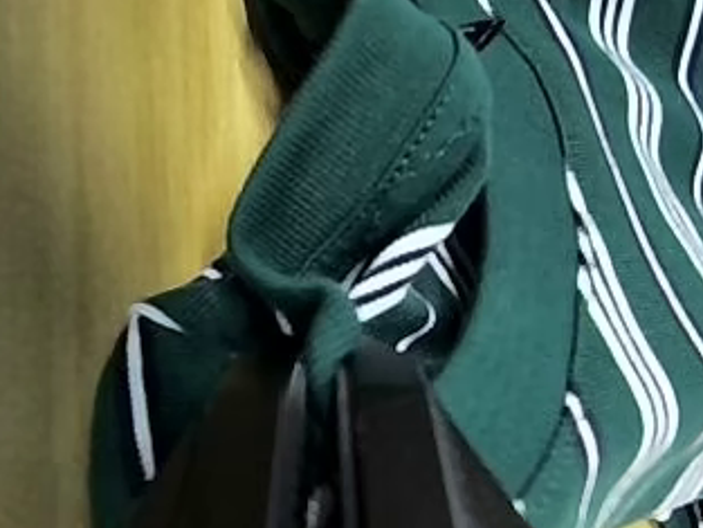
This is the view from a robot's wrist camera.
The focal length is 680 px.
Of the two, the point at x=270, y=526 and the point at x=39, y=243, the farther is the point at x=39, y=243.
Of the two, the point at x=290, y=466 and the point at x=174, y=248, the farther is the point at x=174, y=248.
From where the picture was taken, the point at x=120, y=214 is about 11.0 cm away.
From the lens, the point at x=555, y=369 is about 11.6 cm away.
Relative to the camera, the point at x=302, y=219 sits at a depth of 10.2 cm.
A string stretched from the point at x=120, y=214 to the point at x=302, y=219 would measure 3.1 cm.
